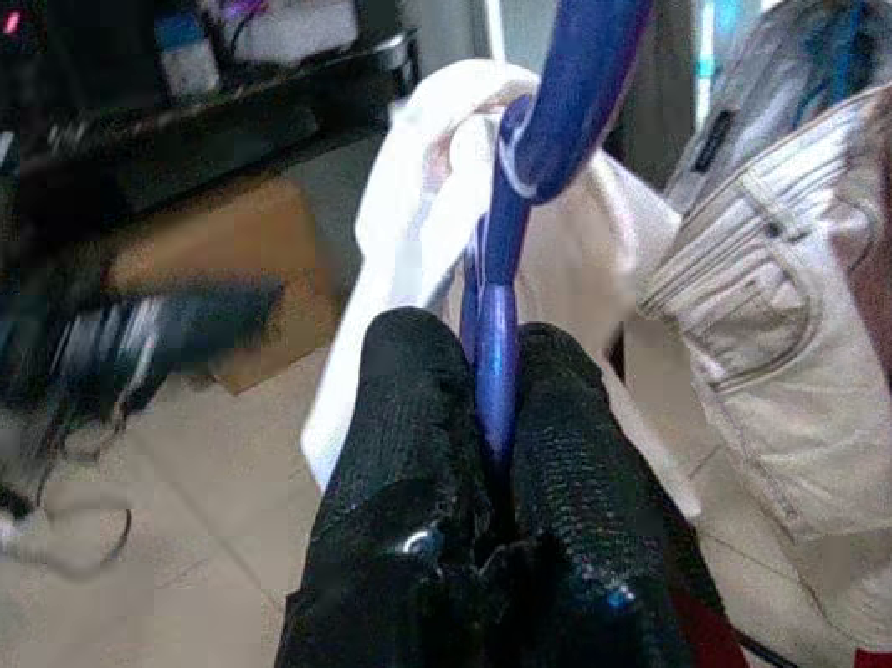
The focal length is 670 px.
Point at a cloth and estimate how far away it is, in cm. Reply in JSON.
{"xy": [774, 285], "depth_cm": 39.1}
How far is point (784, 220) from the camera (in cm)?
37.8
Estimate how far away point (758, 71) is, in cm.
51.3
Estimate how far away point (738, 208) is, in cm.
39.9
